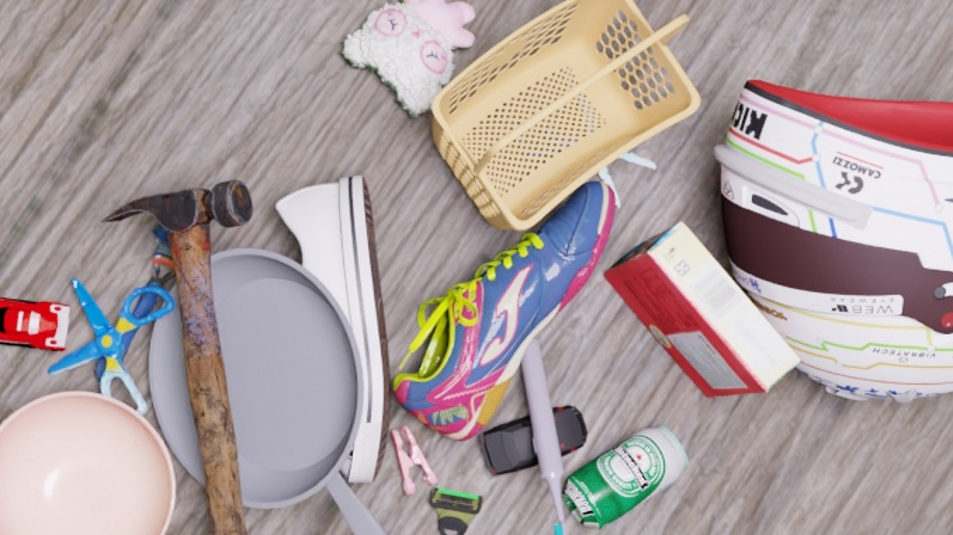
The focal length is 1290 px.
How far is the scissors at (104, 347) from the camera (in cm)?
102.7
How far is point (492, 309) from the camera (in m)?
0.99
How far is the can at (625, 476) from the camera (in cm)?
108.0
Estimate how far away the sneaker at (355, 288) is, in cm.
103.5
